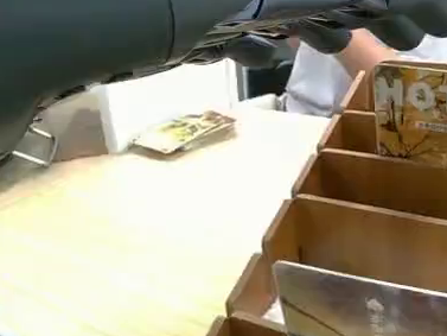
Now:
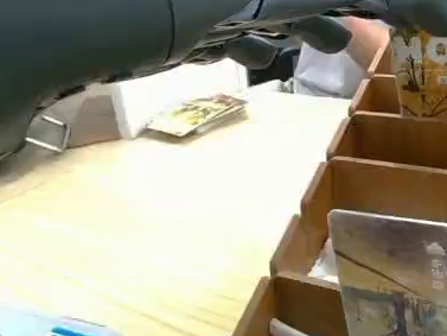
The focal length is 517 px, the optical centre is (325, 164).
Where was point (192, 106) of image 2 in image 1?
[181, 122]
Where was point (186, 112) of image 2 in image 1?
[174, 128]
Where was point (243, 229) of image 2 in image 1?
[221, 252]
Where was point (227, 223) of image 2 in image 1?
[205, 245]
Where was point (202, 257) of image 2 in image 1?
[177, 280]
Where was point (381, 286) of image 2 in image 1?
out of view
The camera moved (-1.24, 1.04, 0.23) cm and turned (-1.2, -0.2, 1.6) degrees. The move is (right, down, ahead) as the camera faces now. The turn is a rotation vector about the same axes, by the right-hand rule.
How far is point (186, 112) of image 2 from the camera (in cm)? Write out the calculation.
In image 1: (174, 128)
Lens distortion: small
With the camera's turn undone = (174, 128) rotated by (1.2, 0.2, -1.6) degrees = (175, 121)
Parallax in x = 175 - 186 = -11 px
Pixels from centre = 175 - 325 = -150 px
Depth = (focal length × move right - pixels from centre × move ahead) / parallax = (517 × (-1.24) - (-150) × 0.23) / (-11) = (-641.08 - (-34.5)) / (-11) = -606.58 / (-11) = 55.1 cm
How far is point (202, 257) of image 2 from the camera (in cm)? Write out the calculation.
In image 1: (177, 280)
Lens distortion: small
With the camera's turn undone = (177, 280) rotated by (1.2, 0.2, -1.6) degrees = (183, 273)
Parallax in x = 183 - 202 = -19 px
Pixels from centre = 183 - 325 = -142 px
Depth = (focal length × move right - pixels from centre × move ahead) / parallax = (517 × (-1.24) - (-142) × 0.23) / (-19) = (-641.08 - (-32.66)) / (-19) = -608.42 / (-19) = 32.0 cm
